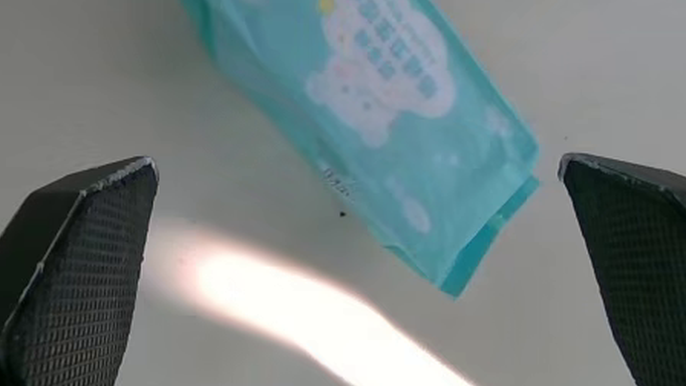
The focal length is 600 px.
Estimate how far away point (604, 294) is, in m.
0.09
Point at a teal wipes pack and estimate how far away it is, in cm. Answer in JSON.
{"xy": [305, 9], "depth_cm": 14.3}
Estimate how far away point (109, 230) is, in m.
0.08
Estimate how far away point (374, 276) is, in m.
0.17
